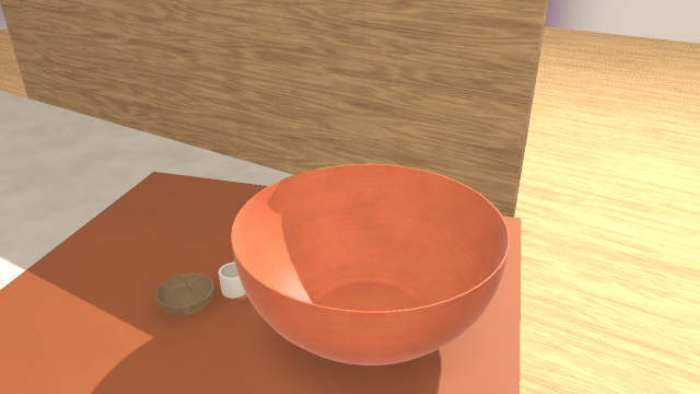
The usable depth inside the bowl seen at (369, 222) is 11.1 centimeters.
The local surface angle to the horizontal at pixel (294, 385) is 0°.
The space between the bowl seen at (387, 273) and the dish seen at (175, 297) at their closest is 6.5 centimeters.
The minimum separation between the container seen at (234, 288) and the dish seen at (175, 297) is 0.7 centimeters.
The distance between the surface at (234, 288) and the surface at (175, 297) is 6.4 centimeters.
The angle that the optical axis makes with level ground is 29°.
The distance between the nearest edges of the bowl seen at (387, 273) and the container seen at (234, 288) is 3.8 centimeters.
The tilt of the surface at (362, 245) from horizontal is 43°.
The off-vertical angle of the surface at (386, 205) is 20°.
